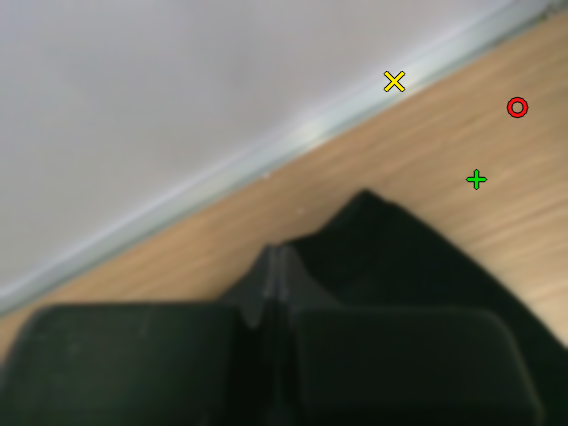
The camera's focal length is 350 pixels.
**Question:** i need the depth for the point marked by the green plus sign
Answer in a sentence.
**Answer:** I'd say 31 centimeters.

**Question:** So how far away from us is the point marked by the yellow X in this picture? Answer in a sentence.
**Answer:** It's roughly 35 centimeters from the lens.

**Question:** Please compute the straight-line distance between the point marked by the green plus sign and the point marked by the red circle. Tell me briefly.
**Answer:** About 7 centimeters.

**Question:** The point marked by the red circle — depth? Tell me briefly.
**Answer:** Roughly 30 centimeters.

